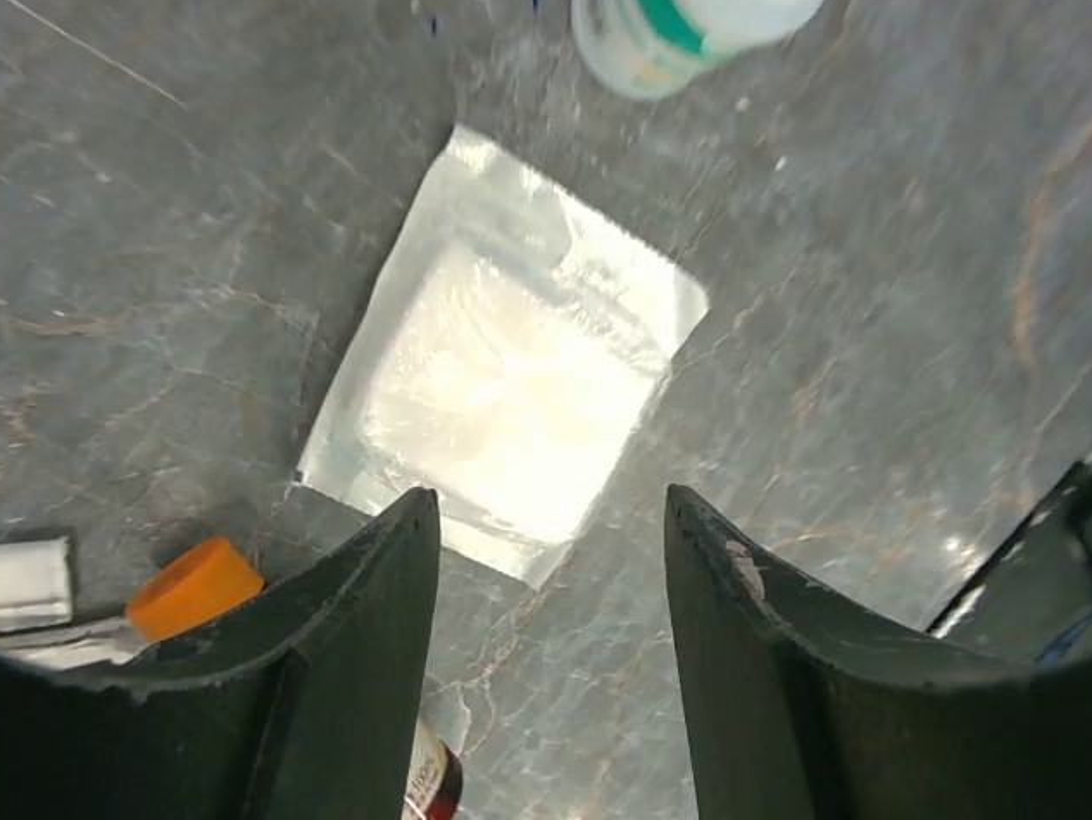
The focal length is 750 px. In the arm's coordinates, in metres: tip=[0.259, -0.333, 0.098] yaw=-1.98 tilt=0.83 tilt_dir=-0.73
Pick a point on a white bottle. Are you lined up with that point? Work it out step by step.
White bottle: at (656, 35)
Spot straight below the gripper: (468, 448)
Error right in the picture ≈ 0.044 m
Error up in the picture ≈ 0.110 m
Picture right, in the arm's axes = (cos(yaw), sin(yaw)) = (cos(-1.98), sin(-1.98)) = (-0.398, -0.917)
Picture up, in the arm's axes = (-sin(yaw), cos(yaw)) = (0.917, -0.398)
Move = error right × picture right + error up × picture up = 0.044 × (-0.398, -0.917) + 0.110 × (0.917, -0.398) = (0.083, -0.084) m
New position = tip + move = (0.259, -0.333) + (0.083, -0.084) = (0.342, -0.417) m
Length of the move = √(0.083² + (-0.084)²) = 0.118 m
Lined up (within 0.02 m)? 0.118 ≥ 0.02, so no
